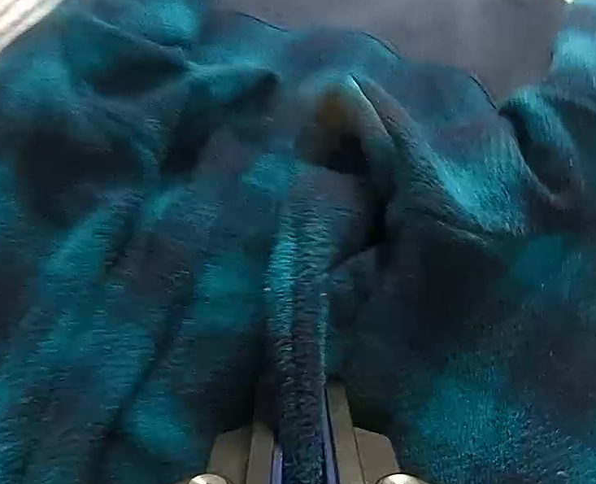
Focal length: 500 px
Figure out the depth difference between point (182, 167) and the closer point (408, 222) 46 mm
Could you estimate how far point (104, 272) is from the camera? 149 mm
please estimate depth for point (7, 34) 270 mm
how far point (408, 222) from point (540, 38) 196 mm
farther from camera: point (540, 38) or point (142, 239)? point (540, 38)
